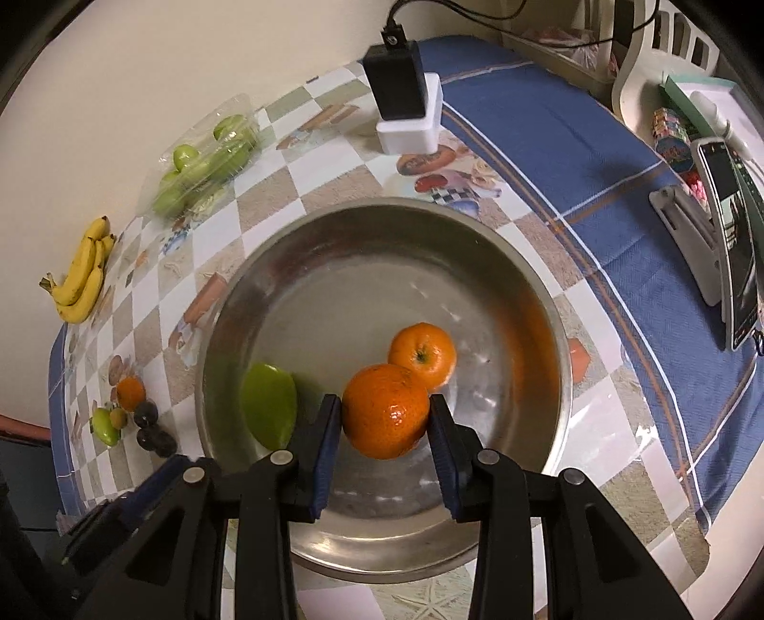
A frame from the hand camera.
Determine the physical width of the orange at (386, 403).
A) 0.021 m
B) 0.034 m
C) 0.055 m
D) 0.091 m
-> B) 0.034 m
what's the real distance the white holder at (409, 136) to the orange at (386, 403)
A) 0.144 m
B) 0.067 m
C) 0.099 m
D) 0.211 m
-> D) 0.211 m
